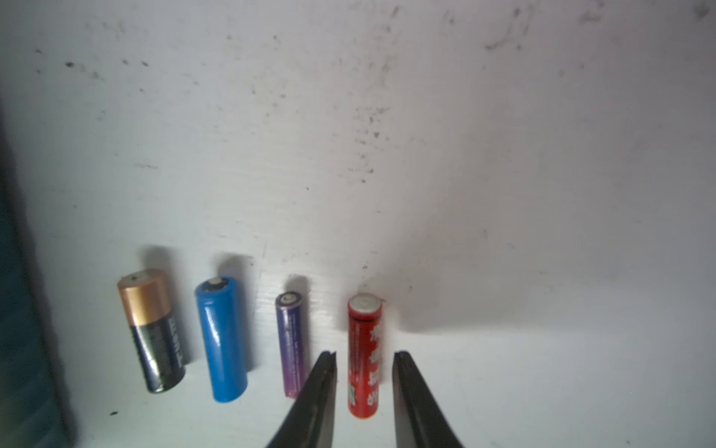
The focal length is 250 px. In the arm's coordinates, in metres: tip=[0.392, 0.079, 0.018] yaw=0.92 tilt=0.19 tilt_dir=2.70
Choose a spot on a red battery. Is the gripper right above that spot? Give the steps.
Red battery: at (363, 330)
Going straight down, the gripper lands at: (359, 363)
Gap right in the image ≈ 0.002 m
Gap up in the image ≈ 0.014 m
Image right, in the arm's axes = (cos(yaw), sin(yaw)) = (cos(0.92), sin(0.92)) = (0.606, 0.796)
Image up, in the arm's axes = (-sin(yaw), cos(yaw)) = (-0.796, 0.606)
Move = gap right × image right + gap up × image up = 0.002 × (0.606, 0.796) + 0.014 × (-0.796, 0.606) = (-0.010, 0.010) m
New position = tip + move = (0.392, 0.079) + (-0.010, 0.010) = (0.382, 0.089) m
Length of the move = √((-0.010)² + 0.010²) = 0.014 m
Lined up (within 0.02 m)? 0.014 < 0.02, so yes
